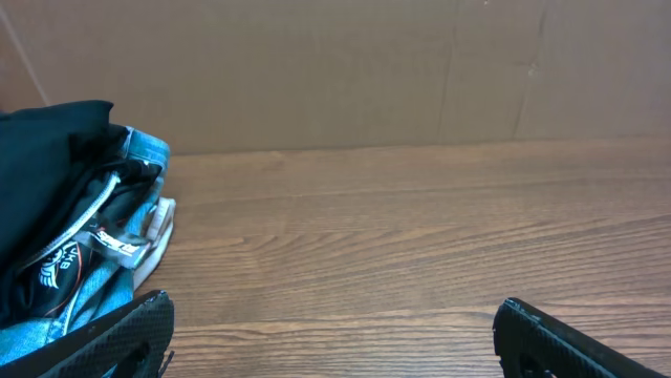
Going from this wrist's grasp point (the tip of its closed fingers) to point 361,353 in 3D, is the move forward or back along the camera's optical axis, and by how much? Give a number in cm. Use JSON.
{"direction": "forward", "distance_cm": 17.3}

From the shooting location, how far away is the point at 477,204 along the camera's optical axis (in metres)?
0.452

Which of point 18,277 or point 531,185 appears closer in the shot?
point 18,277

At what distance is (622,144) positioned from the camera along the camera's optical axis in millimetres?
613

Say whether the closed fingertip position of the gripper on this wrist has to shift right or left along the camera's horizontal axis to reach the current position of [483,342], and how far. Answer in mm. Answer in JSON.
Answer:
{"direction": "right", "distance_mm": 120}

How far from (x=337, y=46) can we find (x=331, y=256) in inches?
13.35

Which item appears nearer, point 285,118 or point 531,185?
point 531,185

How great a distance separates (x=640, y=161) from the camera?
1.813 feet

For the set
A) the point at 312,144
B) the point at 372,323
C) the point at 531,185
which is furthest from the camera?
the point at 312,144

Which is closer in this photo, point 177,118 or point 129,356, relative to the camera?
point 129,356

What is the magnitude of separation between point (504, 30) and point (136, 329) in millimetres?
623

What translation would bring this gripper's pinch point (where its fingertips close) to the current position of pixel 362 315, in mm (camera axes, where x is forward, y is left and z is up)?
(204, -24, -77)

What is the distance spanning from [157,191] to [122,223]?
6.9cm

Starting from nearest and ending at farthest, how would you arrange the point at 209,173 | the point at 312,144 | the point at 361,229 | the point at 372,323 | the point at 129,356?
the point at 129,356
the point at 372,323
the point at 361,229
the point at 209,173
the point at 312,144

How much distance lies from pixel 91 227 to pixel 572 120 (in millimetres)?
740

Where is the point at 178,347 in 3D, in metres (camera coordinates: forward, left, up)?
(0.276, 0.129, -0.128)

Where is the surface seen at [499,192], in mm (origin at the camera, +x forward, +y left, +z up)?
(474, -228, -4)

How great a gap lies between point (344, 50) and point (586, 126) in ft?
1.563

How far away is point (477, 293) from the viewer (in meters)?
0.318

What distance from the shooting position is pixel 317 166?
56.0 cm

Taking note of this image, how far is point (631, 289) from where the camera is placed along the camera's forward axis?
1.045 ft

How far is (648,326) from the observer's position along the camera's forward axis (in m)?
0.284

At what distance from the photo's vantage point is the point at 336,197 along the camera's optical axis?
473 mm

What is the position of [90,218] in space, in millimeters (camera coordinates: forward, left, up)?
(269, 196, -23)

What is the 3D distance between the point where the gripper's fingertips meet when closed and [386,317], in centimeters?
22.2

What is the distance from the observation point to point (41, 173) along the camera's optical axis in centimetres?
23.7

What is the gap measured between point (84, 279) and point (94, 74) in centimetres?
43.2
